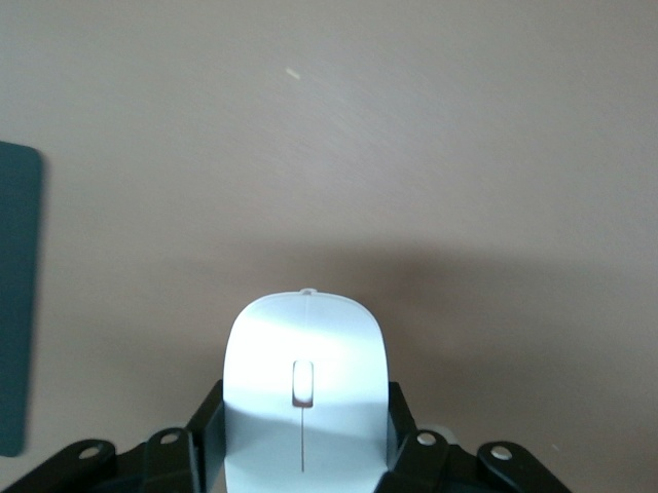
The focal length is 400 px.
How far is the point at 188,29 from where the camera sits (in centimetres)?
21.8

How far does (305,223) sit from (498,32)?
140 mm

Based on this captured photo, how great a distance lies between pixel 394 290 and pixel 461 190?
66 mm

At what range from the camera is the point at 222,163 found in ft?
0.743

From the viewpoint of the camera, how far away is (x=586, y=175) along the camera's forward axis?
0.673ft

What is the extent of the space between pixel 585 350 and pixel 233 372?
19.2 cm

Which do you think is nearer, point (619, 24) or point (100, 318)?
point (619, 24)

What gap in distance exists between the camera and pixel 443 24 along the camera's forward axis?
203 mm

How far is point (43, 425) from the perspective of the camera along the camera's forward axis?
0.267 metres

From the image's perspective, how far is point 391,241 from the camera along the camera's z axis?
22.2 cm

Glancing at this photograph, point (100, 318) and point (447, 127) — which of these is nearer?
point (447, 127)

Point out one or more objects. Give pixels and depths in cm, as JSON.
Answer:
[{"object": "dark slab", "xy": [19, 298], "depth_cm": 25.3}, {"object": "white mouse", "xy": [305, 390], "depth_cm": 13.5}]

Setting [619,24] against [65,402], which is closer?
[619,24]

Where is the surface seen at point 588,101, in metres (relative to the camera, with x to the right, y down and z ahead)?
(0.130, -0.076, 0.200)

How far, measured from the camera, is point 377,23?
0.676ft

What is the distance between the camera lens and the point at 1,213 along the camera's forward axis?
0.246 meters

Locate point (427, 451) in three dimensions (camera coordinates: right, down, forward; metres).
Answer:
(0.026, 0.055, 0.108)

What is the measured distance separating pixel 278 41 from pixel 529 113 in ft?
0.453
